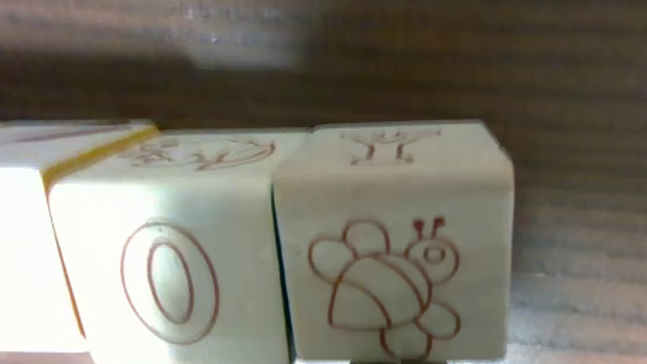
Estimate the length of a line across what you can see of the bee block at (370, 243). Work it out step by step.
Actual size ≈ 2.9 cm
Endpoints: (283, 246), (510, 239)
Size in pixels = sqrt((510 - 283)^2 + (246 - 239)^2) = 227 px
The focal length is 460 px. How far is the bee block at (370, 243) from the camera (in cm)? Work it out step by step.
Depth = focal length * actual size / size in pixels = 460 * 2.9 / 227 = 5.9 cm
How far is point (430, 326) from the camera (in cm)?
6.3
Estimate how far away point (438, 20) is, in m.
0.079
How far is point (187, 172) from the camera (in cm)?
6.1
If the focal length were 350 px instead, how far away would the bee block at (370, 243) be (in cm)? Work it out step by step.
Depth = focal length * actual size / size in pixels = 350 * 2.9 / 227 = 4.5 cm
